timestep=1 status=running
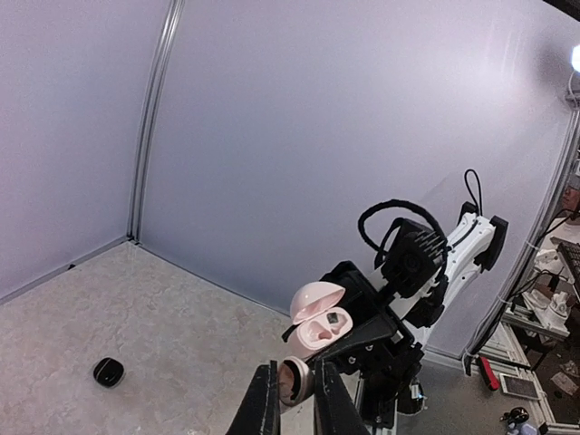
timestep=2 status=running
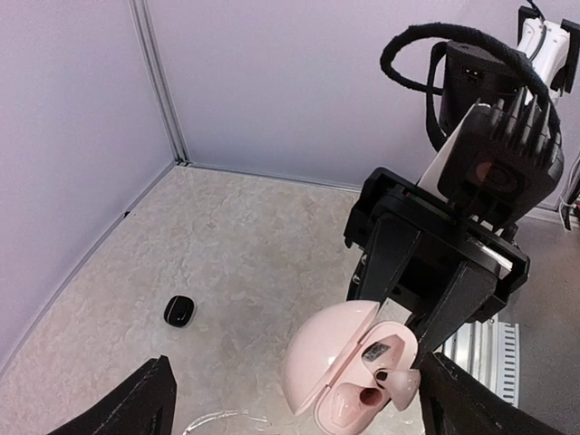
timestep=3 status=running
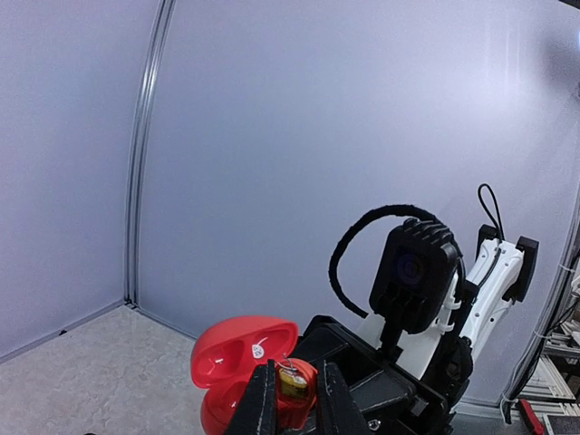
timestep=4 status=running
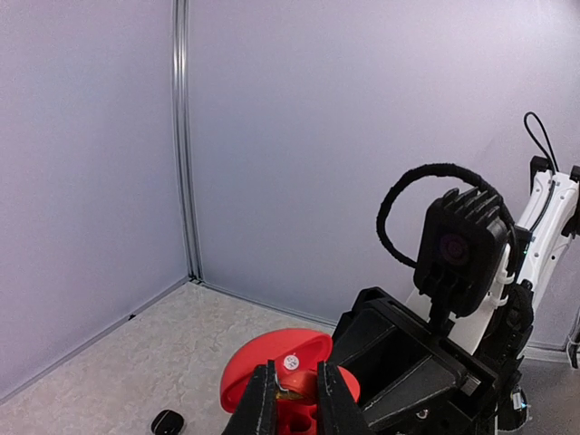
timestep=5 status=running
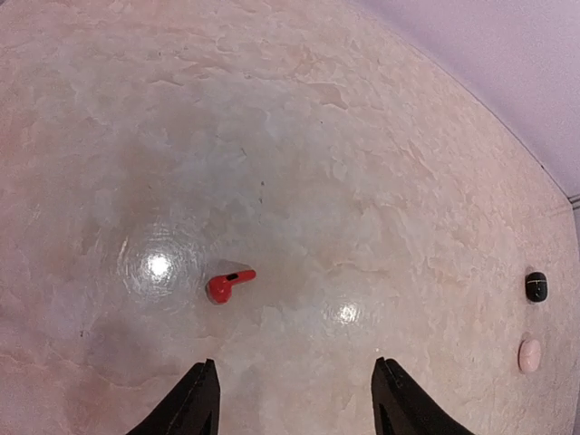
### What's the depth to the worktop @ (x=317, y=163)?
10 in.

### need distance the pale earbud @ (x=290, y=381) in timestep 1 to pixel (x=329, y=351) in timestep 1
Around 5 in, point to point.

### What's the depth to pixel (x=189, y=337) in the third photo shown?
28 in from the camera.

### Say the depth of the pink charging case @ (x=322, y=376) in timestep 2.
About 4 in from the camera.

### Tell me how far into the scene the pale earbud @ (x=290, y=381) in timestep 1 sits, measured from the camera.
Roughly 4 in from the viewpoint.

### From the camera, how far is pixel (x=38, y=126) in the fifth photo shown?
Looks like 6 in.

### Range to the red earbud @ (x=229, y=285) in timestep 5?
Somewhere near 7 in.

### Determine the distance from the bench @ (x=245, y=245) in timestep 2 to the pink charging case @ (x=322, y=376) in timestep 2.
It comes to 20 in.

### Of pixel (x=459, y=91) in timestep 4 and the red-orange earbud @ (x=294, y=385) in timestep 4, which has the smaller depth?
That's the red-orange earbud @ (x=294, y=385) in timestep 4.

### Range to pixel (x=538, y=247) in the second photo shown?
Around 20 in.

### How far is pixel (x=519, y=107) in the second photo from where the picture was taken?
Roughly 3 in from the viewpoint.

